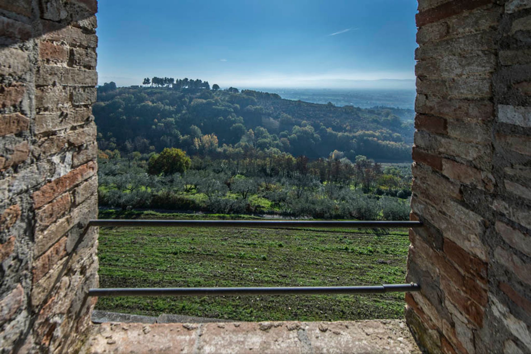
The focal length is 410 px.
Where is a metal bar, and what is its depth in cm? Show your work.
Pixel: (253, 225)
Endpoints: (88, 222), (420, 225)
Apparent size = sqrt((420 - 88)^2 + (225 - 222)^2) = 332 px
Physical size ≈ 98.1 cm
Depth = focal length * physical size / apparent size = 410 * 98.1 / 332 = 121.1 cm
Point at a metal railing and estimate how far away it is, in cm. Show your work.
Pixel: (253, 288)
Endpoints: (88, 291), (420, 225)
Apparent size = sqrt((420 - 88)^2 + (291 - 225)^2) = 338 px
Physical size ≈ 99.9 cm
Depth = focal length * physical size / apparent size = 410 * 99.9 / 338 = 121.2 cm
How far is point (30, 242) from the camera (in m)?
1.11
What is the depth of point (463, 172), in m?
1.17
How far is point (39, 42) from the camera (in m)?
1.12
